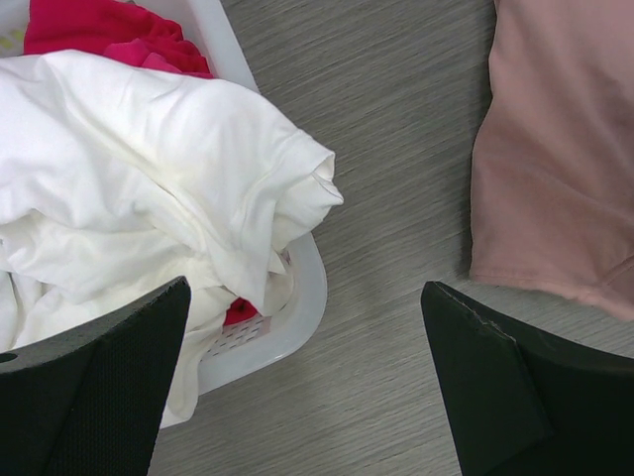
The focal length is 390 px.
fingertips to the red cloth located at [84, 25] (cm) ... 22.6
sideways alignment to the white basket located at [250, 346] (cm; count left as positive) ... 3.1
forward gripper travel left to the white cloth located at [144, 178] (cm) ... 6.9
